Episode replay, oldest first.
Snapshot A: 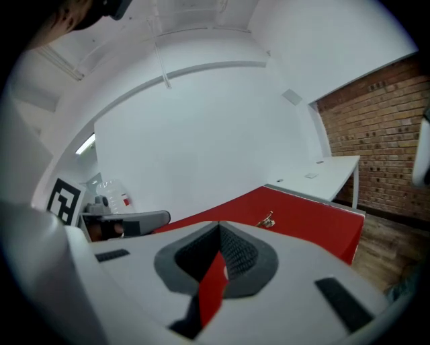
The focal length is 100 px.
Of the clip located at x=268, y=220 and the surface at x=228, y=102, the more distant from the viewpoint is the surface at x=228, y=102.
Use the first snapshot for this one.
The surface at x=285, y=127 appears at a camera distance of 973 mm.
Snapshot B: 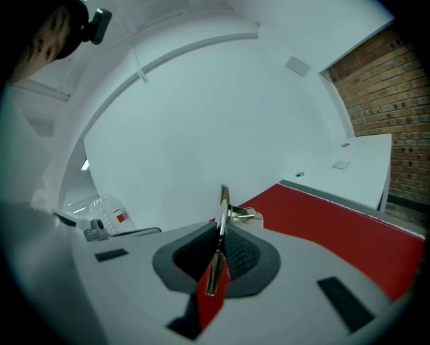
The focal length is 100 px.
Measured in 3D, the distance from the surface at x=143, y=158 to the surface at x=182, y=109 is 459 mm.
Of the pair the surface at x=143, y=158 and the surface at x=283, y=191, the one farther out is the surface at x=143, y=158.
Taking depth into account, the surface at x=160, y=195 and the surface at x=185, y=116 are 600 mm apart.
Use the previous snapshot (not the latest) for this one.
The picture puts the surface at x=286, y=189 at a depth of 687 mm.
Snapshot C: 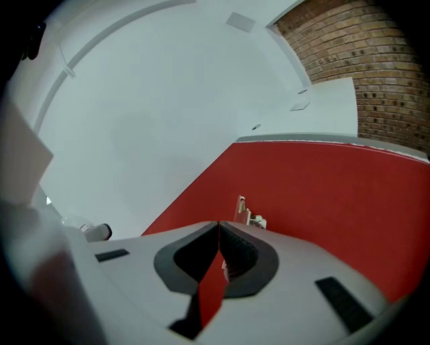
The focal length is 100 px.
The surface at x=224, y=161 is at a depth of 554 mm.
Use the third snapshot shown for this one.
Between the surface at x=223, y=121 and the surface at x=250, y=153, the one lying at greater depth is the surface at x=223, y=121.
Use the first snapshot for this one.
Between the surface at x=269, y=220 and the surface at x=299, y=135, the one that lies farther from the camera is the surface at x=299, y=135.
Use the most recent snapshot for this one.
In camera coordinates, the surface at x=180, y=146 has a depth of 575 mm.
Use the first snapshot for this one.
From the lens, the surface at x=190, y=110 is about 840 mm away.
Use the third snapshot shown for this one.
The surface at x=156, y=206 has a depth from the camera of 602 mm.
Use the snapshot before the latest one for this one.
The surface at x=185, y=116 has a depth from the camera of 647 mm.
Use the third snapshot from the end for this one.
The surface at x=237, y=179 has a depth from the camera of 922 mm.
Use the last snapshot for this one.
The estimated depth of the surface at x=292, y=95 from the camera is 580 mm.
